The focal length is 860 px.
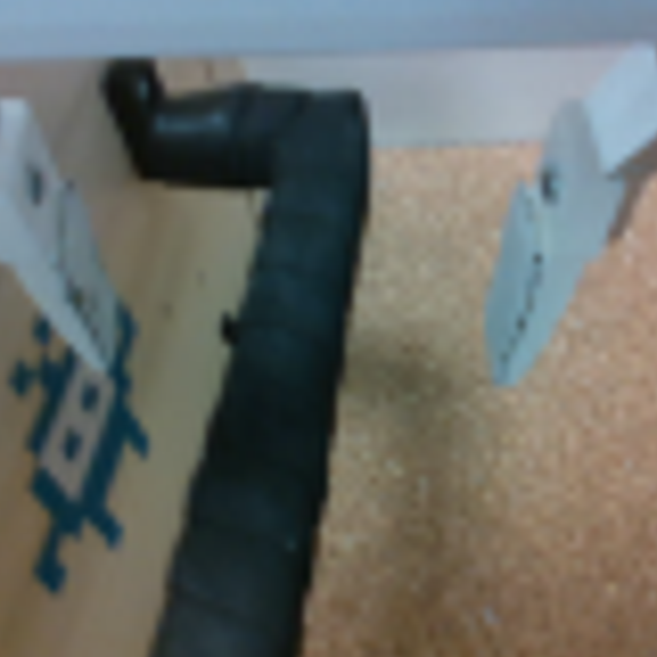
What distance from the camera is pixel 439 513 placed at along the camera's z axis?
0.34 meters

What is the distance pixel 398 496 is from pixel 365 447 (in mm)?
27

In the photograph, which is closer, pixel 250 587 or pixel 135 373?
pixel 250 587

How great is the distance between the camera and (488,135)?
45.9 centimetres

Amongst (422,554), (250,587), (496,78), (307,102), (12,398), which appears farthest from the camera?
(496,78)

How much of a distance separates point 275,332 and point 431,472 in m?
0.17

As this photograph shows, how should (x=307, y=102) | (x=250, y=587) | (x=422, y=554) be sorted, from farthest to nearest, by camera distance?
(x=422, y=554) → (x=307, y=102) → (x=250, y=587)

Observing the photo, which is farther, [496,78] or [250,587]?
[496,78]

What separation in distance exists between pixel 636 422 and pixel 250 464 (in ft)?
0.72

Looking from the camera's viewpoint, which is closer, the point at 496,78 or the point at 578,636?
the point at 578,636

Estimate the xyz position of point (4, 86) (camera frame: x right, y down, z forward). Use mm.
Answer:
(-78, -58, 210)

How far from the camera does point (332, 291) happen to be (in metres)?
0.21

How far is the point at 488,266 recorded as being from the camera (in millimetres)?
412

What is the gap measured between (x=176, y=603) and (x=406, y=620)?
0.547 ft

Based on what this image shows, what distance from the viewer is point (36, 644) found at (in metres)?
0.22

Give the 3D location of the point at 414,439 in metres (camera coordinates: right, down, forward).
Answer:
(0.036, 0.046, 0.360)

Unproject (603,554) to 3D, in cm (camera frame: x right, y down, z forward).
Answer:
(10.1, 8.3, 31.8)

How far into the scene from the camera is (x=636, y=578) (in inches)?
12.20

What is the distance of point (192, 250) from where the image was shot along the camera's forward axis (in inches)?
12.67

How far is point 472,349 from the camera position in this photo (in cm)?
38.4

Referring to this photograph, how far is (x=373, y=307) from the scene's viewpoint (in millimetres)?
406

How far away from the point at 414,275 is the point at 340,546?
0.14 meters

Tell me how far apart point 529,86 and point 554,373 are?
0.16 meters
